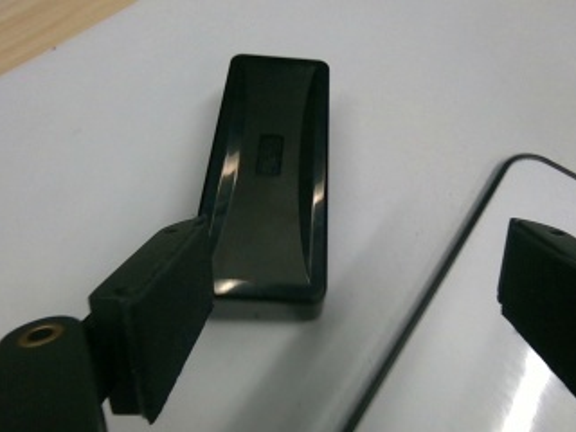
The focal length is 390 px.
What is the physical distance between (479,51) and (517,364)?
19.8 centimetres

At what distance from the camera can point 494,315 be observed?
0.16m

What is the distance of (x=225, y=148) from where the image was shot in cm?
16.9

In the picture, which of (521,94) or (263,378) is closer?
(263,378)

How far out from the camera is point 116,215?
7.19 inches

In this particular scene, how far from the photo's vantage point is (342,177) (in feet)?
0.64

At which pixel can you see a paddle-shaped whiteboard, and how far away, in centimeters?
[571, 207], 18.3 centimeters

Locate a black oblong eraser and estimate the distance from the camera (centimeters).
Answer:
(272,180), 16.1 centimeters

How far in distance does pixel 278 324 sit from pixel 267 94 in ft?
0.34

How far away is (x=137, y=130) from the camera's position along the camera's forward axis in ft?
0.68

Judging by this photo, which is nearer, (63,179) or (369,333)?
(369,333)

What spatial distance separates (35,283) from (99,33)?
0.521 ft

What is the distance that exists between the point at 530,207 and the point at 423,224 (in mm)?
56

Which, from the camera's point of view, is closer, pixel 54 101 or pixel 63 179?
pixel 63 179

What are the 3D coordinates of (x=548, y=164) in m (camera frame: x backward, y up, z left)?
(-0.197, 0.028, -0.139)

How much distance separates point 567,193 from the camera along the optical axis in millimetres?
187

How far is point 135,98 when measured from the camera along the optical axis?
0.22m

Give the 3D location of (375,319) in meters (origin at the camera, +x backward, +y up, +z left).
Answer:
(-0.159, -0.043, -0.036)

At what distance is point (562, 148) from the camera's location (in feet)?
0.68
